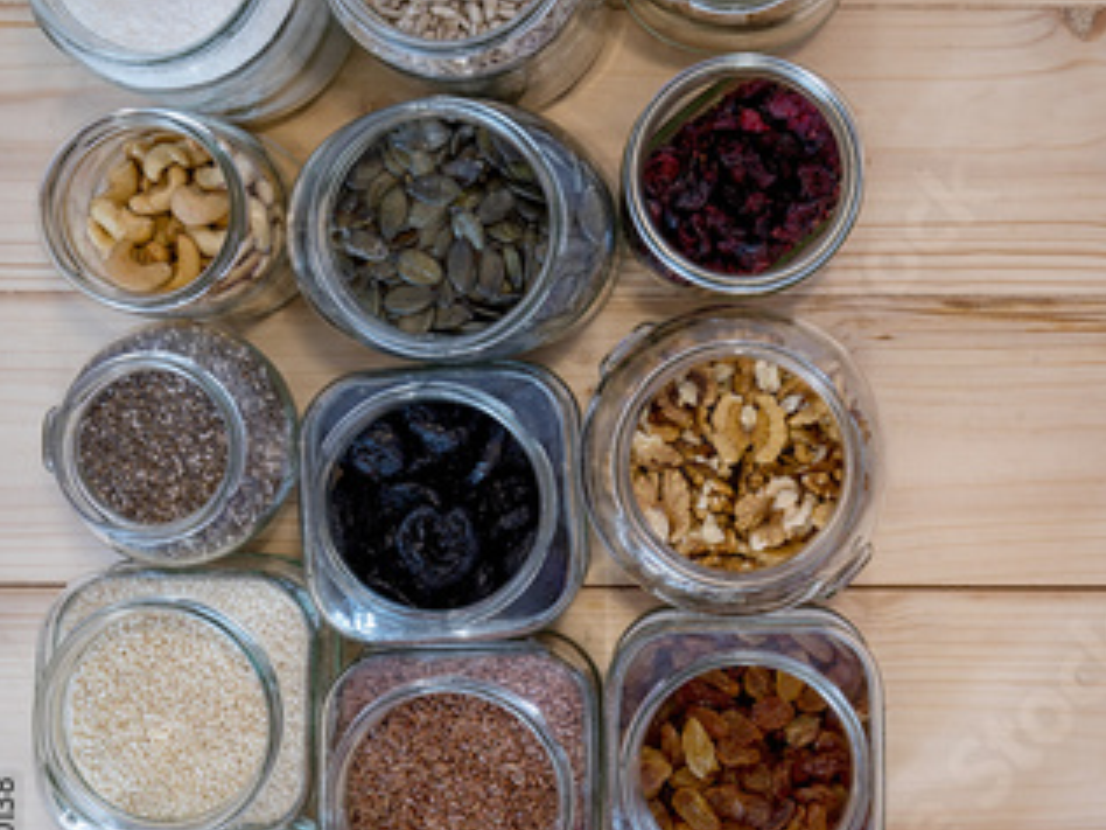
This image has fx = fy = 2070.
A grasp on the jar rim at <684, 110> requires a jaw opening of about three inches.
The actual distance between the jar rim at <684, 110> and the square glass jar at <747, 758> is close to nine inches.
